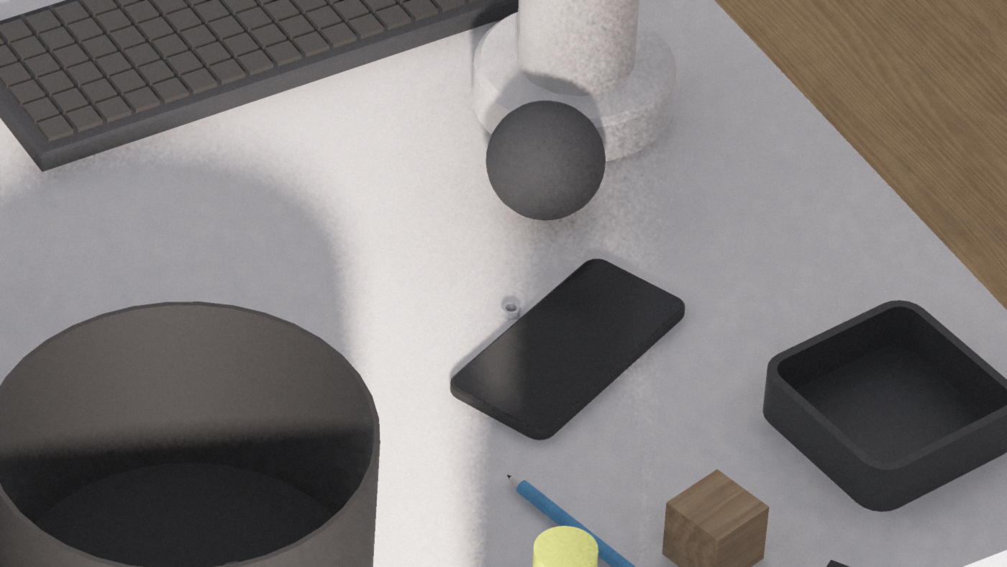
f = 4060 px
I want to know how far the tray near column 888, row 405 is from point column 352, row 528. ~0.37 metres
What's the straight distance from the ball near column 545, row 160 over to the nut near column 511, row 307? ~0.09 metres
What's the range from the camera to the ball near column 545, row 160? ~2.31 metres
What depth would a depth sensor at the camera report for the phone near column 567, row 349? ~2.27 metres
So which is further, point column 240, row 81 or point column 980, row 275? point column 980, row 275
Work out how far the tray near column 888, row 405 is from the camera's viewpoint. ~2.25 metres
